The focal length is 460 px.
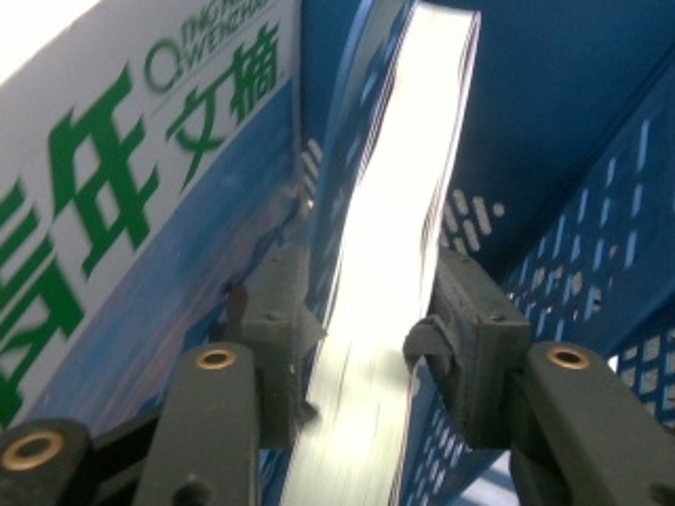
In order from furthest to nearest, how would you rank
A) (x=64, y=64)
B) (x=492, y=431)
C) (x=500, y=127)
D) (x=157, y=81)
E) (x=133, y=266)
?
(x=500, y=127)
(x=133, y=266)
(x=157, y=81)
(x=64, y=64)
(x=492, y=431)

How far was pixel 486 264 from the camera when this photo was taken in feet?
0.92

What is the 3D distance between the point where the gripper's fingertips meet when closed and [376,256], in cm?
3.2

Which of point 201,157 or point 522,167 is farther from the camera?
point 522,167

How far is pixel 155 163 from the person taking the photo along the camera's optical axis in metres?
0.14

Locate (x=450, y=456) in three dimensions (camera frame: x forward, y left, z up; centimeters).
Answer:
(22.3, -5.4, -9.9)

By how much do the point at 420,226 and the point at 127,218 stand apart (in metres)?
0.10

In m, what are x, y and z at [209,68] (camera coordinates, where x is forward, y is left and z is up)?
(0.149, 0.042, 0.061)

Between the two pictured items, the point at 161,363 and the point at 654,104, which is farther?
the point at 161,363

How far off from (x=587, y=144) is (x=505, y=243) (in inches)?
3.26

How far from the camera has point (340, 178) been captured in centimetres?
12.1

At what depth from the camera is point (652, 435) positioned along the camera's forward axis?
0.06m

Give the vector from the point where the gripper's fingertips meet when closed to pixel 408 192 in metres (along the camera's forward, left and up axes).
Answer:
(-0.024, -0.008, 0.018)

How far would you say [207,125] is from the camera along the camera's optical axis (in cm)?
16.1

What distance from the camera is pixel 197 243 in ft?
0.61

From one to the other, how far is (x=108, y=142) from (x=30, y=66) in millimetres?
30

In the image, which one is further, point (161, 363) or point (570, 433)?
point (161, 363)

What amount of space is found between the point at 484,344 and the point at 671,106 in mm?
111

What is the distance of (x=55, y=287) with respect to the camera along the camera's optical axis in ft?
0.40

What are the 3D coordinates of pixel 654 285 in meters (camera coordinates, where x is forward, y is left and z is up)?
(0.108, -0.074, -0.008)

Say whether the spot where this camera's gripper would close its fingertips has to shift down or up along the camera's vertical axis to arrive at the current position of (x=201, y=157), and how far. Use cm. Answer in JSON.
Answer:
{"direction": "up", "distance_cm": 4.2}

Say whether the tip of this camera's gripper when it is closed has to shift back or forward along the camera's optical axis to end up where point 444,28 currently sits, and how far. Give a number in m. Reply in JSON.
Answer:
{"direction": "forward", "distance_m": 0.020}

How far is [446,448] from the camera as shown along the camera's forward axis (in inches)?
9.16

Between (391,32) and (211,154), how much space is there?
0.269ft

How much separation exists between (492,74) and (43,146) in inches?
6.04

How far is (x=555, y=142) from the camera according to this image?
190 millimetres

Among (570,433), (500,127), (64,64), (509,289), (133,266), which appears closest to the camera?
(570,433)
